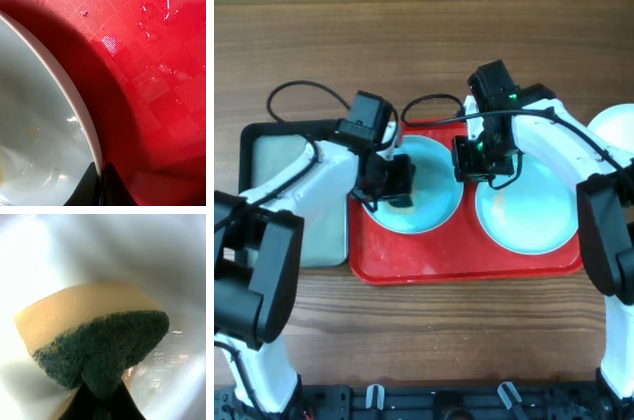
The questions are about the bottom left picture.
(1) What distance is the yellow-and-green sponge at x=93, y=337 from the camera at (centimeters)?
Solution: From the lens, the yellow-and-green sponge at x=93, y=337 is about 7.4 cm away.
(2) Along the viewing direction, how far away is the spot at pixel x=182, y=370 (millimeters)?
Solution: The camera is separated from the spot at pixel x=182, y=370 by 121 mm.
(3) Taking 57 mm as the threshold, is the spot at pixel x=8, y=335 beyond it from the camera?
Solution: yes
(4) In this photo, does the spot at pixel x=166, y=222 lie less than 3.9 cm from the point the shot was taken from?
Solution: no
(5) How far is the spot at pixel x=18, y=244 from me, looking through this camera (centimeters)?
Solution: The spot at pixel x=18, y=244 lies at roughly 6.9 cm from the camera.
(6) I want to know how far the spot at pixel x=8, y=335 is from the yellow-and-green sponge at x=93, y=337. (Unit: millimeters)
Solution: The segment joining the spot at pixel x=8, y=335 and the yellow-and-green sponge at x=93, y=337 has a length of 35 mm.
